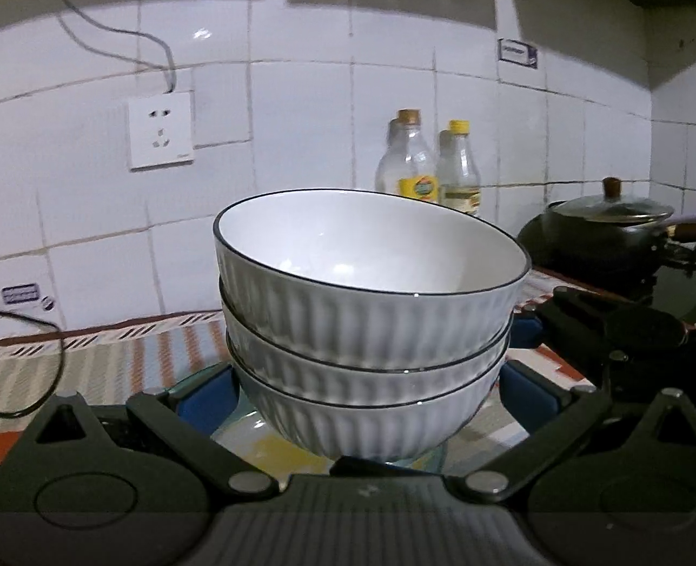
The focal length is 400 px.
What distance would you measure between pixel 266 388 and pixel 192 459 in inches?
2.26

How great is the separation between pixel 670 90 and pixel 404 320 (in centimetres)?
136.7

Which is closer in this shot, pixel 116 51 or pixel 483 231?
pixel 483 231

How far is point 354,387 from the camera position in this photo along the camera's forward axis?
0.114 metres

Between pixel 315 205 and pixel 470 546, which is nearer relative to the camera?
pixel 470 546

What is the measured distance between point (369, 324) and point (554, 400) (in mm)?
58

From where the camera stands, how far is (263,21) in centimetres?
45.7

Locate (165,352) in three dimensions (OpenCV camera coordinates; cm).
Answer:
(-21.2, 8.1, 43.1)

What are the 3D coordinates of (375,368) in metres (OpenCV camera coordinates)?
(0.007, 0.024, 0.111)

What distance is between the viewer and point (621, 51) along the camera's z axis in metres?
0.794

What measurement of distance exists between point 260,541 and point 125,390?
0.388 metres

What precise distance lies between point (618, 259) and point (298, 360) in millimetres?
645

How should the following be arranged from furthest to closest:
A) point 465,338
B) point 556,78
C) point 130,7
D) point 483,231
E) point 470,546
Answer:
point 556,78 → point 130,7 → point 483,231 → point 465,338 → point 470,546

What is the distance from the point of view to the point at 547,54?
68.2 centimetres

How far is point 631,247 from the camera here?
542mm

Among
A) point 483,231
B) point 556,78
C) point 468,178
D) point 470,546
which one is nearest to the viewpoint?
point 470,546

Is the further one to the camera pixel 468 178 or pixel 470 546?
pixel 468 178

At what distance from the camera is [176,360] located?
0.414 meters

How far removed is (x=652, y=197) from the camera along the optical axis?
3.330 ft

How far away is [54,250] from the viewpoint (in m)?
0.431

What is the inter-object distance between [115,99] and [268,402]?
1.553 ft

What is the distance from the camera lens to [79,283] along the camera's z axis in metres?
0.459

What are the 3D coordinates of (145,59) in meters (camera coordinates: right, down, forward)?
(-0.262, -0.281, 0.410)
